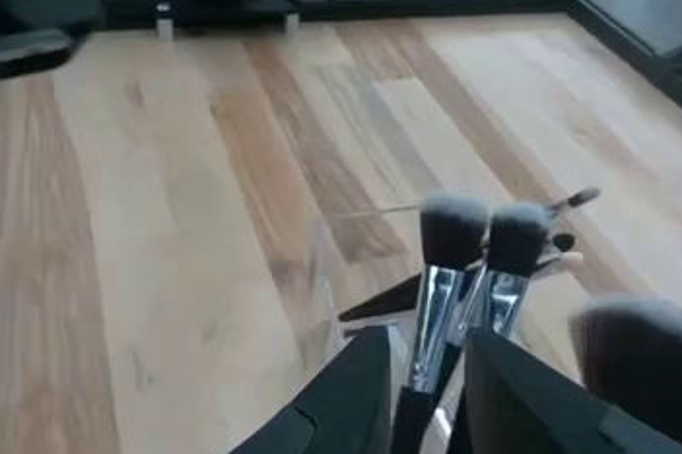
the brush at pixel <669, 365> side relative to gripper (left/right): right
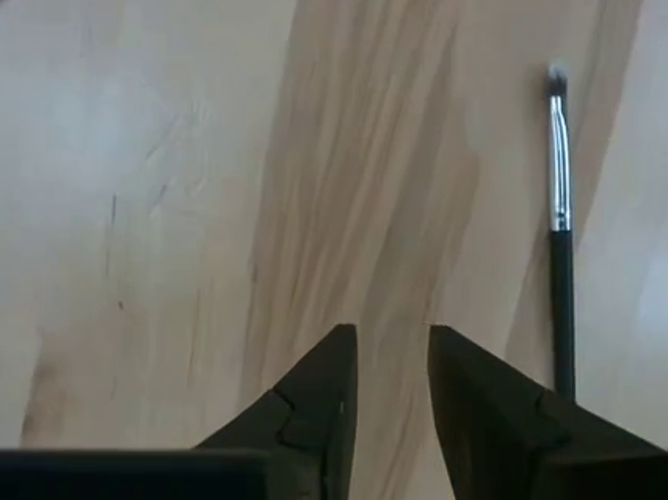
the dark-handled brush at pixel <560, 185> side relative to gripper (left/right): right
